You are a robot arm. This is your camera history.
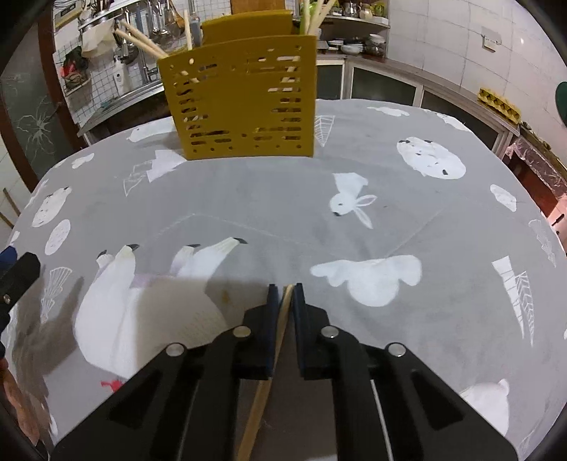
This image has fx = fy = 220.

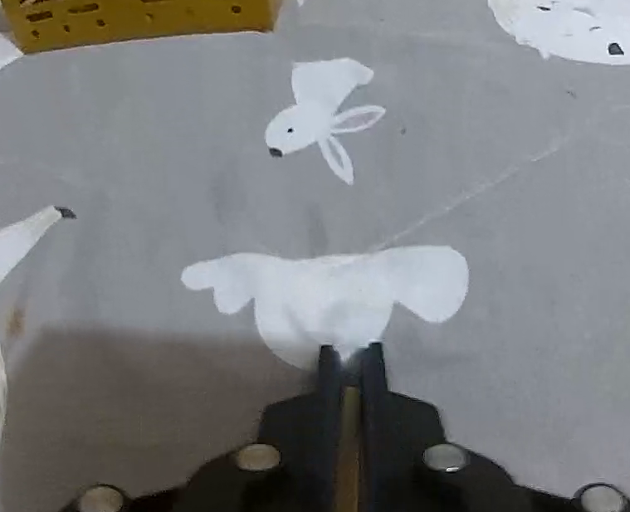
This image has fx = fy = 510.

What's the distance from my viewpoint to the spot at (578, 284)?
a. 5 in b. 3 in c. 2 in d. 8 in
a
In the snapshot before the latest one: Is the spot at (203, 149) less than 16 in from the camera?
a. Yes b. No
a
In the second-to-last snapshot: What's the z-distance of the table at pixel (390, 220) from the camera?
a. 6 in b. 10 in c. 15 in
a
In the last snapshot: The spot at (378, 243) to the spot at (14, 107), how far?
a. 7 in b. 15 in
a
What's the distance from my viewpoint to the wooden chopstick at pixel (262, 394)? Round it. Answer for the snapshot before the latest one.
4 in
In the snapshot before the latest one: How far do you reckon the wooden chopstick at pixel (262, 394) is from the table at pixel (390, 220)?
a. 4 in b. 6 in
b
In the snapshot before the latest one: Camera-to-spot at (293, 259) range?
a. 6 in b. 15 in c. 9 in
a
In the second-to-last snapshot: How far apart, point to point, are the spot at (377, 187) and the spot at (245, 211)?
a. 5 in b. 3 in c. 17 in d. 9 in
a
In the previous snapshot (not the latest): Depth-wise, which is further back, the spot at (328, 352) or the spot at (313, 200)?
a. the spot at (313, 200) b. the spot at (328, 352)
a
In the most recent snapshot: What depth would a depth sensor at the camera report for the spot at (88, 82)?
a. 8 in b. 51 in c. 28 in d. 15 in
a
